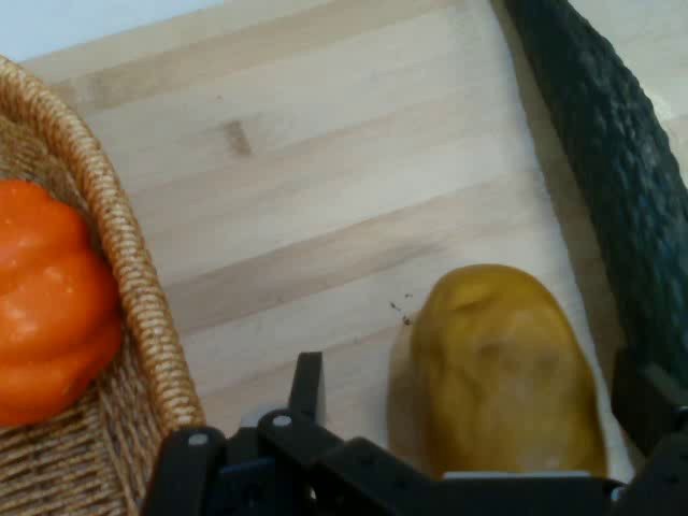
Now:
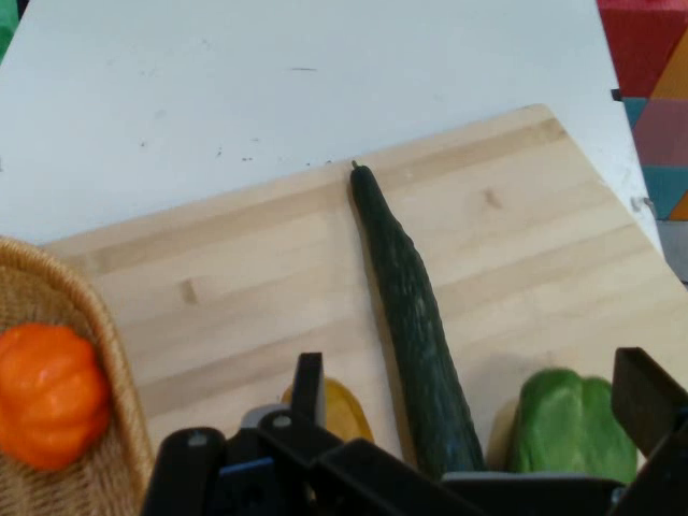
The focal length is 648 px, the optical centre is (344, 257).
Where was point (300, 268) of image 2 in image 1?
[414, 99]
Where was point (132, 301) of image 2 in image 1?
[151, 151]
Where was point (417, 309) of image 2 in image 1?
[645, 154]
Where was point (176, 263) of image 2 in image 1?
[217, 93]
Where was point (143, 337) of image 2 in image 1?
[171, 206]
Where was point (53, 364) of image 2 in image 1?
[5, 246]
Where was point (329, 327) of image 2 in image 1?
[468, 192]
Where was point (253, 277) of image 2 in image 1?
[339, 115]
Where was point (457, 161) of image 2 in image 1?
out of view
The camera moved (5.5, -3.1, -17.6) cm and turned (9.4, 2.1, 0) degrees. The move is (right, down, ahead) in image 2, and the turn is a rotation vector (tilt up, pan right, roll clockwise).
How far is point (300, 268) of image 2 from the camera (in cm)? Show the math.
Match in image 1: (414, 99)
Lens distortion: small
With the camera's turn undone = (414, 99) rotated by (-9.4, -2.1, 0) degrees = (389, 209)
Parallax in x = 389 − 300 = 89 px
Pixels from centre = 389 − 344 = 45 px
Depth = (focal length × move right − pixels from centre × move ahead) / parallax = (648 × 5.5 − 45 × (-17.6)) / 89 = (3564 − (-792)) / 89 = 4356 / 89 = 48.9 cm
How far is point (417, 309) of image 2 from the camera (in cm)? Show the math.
Match in image 1: (645, 154)
Lens distortion: small
With the camera's turn undone = (645, 154) rotated by (-9.4, -2.1, 0) degrees = (613, 262)
Parallax in x = 613 − 417 = 196 px
Pixels from centre = 613 − 344 = 269 px
Depth = (focal length × move right − pixels from centre × move ahead) / parallax = (648 × 5.5 − 269 × (-17.6)) / 196 = (3564 − (-4734.4)) / 196 = 8298.4 / 196 = 42.3 cm
